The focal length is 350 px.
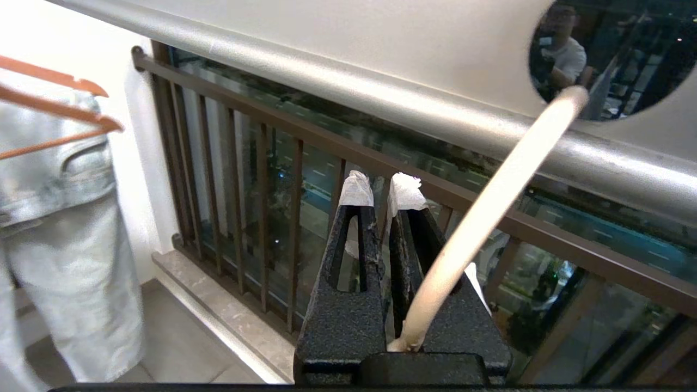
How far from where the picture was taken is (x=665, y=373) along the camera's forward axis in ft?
1.748
